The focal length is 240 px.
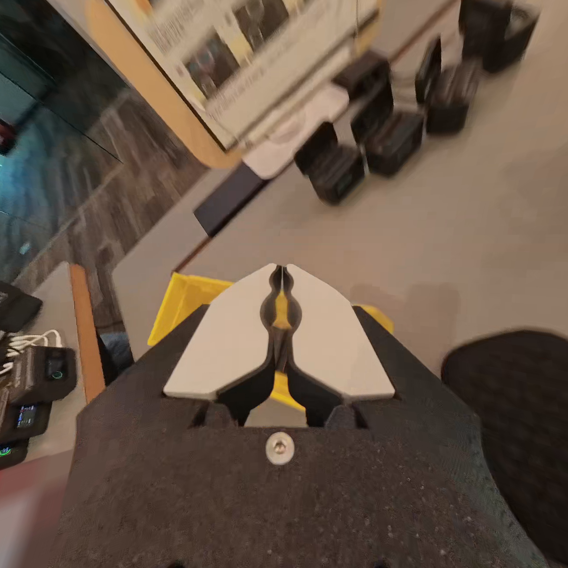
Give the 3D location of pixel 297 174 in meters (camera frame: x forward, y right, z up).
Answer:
(0.445, 0.026, 0.205)

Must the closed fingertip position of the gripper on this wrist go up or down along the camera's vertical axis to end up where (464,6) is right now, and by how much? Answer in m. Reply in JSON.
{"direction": "up", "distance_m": 0.355}

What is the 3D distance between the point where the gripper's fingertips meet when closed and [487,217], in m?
0.301

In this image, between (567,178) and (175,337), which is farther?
(567,178)

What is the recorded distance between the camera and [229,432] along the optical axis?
0.051 meters

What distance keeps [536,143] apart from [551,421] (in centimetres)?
31.7

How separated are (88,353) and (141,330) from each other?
0.094m

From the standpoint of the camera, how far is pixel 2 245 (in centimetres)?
308.3

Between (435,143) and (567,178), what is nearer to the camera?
(567,178)

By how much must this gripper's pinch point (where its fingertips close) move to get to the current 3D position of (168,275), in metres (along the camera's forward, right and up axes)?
(0.366, -0.246, 0.008)

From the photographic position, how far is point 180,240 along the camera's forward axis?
52.9cm

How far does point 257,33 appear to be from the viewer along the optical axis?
1.026ft

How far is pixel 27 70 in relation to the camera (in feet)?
11.891

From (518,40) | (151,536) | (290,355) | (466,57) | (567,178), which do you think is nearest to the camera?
(151,536)

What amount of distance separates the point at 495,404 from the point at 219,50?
0.516m

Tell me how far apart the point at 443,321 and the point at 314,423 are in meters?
0.196

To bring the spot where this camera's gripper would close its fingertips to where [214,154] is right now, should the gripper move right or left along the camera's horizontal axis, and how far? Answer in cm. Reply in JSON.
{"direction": "left", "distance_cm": 10.7}

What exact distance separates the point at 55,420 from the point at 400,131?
66.6 cm

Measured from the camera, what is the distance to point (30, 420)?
14.24 inches

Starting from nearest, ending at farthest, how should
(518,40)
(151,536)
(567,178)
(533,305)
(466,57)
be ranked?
(151,536), (533,305), (567,178), (518,40), (466,57)

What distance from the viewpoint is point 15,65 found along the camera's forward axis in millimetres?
3543

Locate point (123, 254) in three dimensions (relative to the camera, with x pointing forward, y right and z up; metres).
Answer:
(1.837, -1.235, 0.225)

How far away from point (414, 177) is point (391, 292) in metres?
0.176

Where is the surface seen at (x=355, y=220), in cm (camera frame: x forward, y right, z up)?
(36.7, 10.9, 9.8)

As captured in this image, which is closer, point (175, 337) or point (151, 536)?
point (151, 536)

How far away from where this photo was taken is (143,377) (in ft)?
0.218

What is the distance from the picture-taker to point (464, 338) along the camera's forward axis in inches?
10.46
